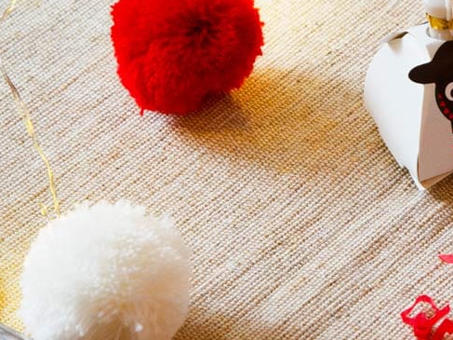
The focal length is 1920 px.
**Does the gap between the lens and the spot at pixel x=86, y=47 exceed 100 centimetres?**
no

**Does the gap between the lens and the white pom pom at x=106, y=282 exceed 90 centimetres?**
no

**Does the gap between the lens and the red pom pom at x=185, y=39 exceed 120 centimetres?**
no

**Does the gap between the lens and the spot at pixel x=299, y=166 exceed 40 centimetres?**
yes

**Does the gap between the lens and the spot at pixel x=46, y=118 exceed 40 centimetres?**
yes

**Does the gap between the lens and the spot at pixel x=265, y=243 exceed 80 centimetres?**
no

